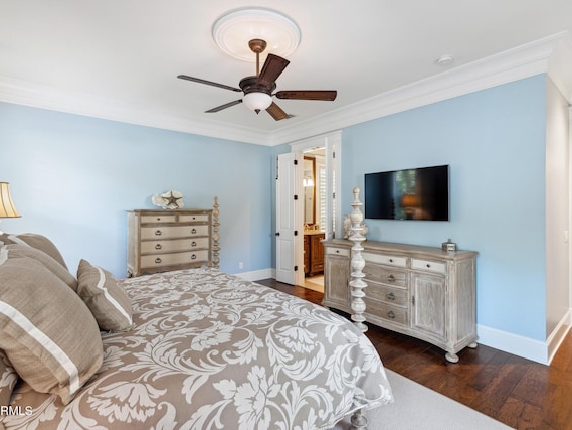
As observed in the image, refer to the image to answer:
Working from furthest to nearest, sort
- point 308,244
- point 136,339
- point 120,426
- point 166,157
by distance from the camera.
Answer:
point 308,244 > point 166,157 > point 136,339 > point 120,426

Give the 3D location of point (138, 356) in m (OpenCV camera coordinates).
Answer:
(-0.60, 0.57, 1.20)

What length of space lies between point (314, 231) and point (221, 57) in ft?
13.8

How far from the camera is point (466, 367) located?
2.61 meters

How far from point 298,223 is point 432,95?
8.93 feet

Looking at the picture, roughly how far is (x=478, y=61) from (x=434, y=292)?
2.22m

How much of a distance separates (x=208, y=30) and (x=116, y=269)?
321 centimetres

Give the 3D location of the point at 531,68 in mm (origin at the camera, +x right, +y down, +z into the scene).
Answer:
(2173, -1294, 2761)

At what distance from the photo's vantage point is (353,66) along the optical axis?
3.03m

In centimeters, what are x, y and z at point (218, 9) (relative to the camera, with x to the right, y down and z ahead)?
(-48, -146, 213)

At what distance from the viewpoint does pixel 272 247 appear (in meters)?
5.71

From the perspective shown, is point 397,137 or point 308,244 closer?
point 397,137

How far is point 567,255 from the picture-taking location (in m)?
3.38

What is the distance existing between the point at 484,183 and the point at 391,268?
48.1 inches

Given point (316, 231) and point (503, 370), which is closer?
point (503, 370)

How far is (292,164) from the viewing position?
17.1 ft

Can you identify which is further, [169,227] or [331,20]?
[169,227]

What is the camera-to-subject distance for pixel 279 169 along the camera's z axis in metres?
5.44

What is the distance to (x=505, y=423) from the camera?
192 cm

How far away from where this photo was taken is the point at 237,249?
17.2 ft

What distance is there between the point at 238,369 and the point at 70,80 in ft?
11.9

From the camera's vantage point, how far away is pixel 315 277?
19.8ft

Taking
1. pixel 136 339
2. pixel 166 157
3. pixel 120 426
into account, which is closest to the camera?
pixel 120 426
